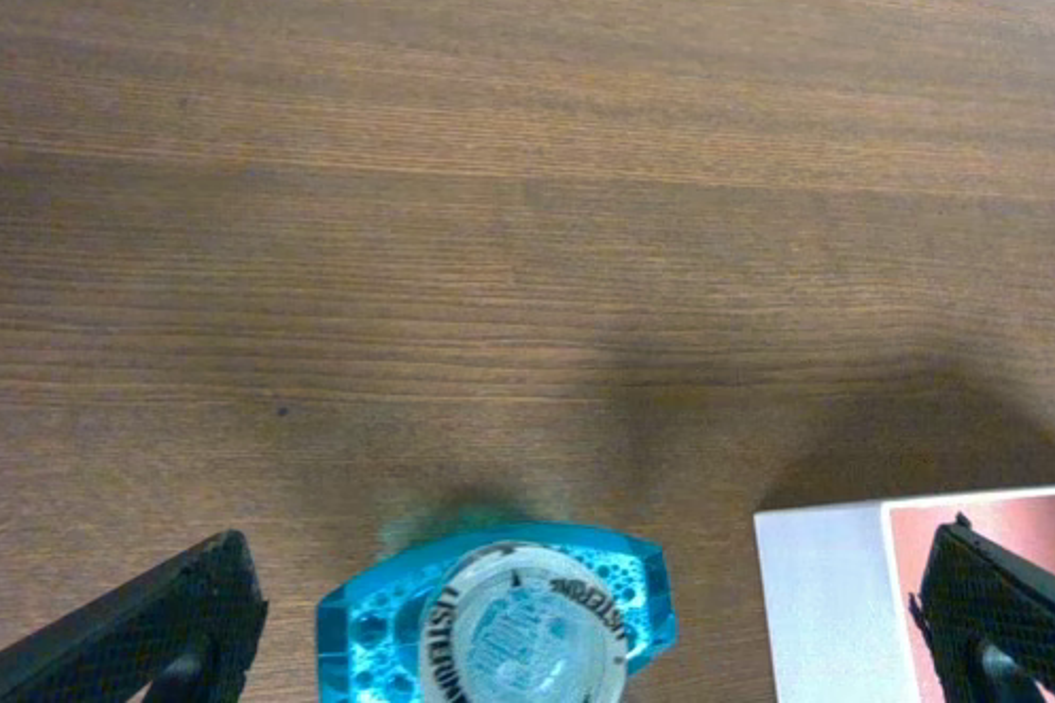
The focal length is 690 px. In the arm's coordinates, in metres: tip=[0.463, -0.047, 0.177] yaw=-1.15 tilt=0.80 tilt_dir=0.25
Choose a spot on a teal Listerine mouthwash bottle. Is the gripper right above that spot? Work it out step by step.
Teal Listerine mouthwash bottle: at (493, 623)
Going straight down, the gripper lands at: (575, 565)
Offset right in the picture ~ -0.012 m
Offset up in the picture ~ -0.008 m
Picture right, in the arm's axes = (cos(yaw), sin(yaw)) = (cos(-1.15), sin(-1.15)) = (0.408, -0.913)
Picture up, in the arm's axes = (-sin(yaw), cos(yaw)) = (0.913, 0.408)
Move = offset right * picture right + offset up * picture up = -0.012 * (0.408, -0.913) + (-0.008) * (0.913, 0.408) = (-0.012, 0.008) m
New position = tip + move = (0.463, -0.047) + (-0.012, 0.008) = (0.451, -0.039) m
Distance to move = sqrt((-0.012)**2 + 0.008**2) = 0.014 m
Lined up (within 0.02 m)? 0.014 < 0.02, so yes
